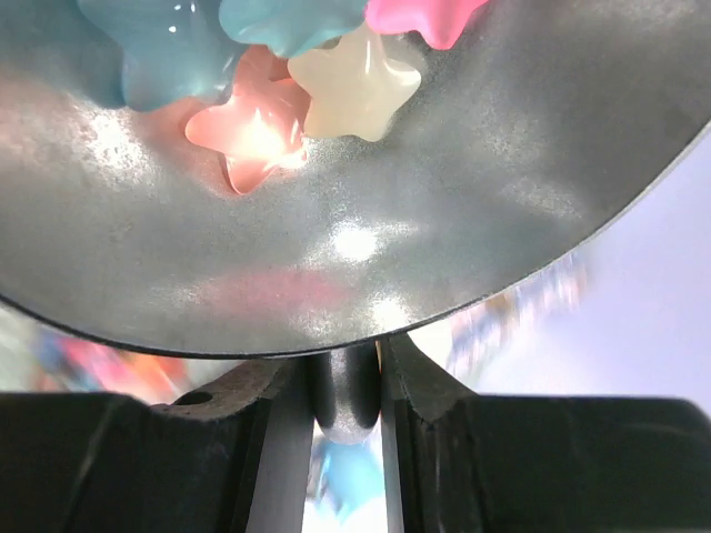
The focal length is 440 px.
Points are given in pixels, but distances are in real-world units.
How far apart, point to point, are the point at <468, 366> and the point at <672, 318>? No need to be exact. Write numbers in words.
twenty-eight centimetres
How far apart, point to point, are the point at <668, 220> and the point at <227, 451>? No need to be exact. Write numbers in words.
sixty-one centimetres
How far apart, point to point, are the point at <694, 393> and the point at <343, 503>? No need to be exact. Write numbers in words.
forty-five centimetres
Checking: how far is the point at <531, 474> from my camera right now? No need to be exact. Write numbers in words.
three centimetres
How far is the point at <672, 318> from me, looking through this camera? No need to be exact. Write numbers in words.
fifty-three centimetres
